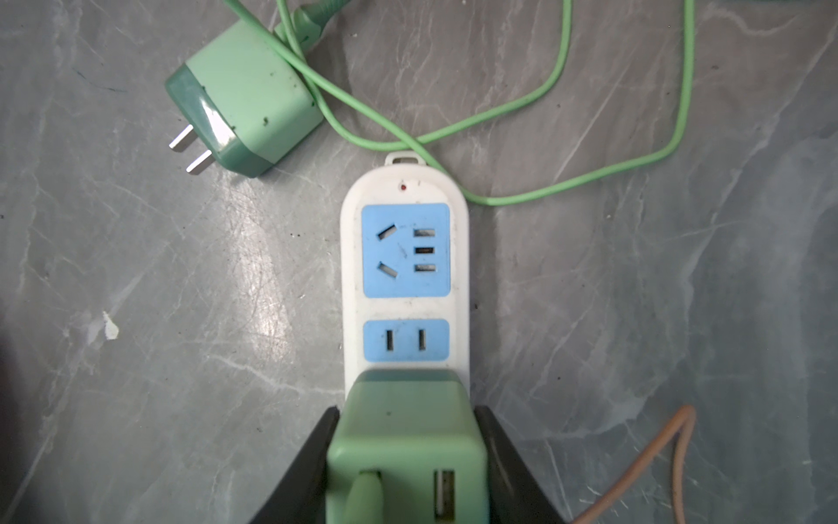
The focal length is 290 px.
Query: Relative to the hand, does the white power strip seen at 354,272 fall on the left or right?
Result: left
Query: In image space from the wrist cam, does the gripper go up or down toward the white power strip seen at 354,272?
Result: up
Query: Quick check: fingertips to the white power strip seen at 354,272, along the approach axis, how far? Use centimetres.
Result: about 3.7 cm
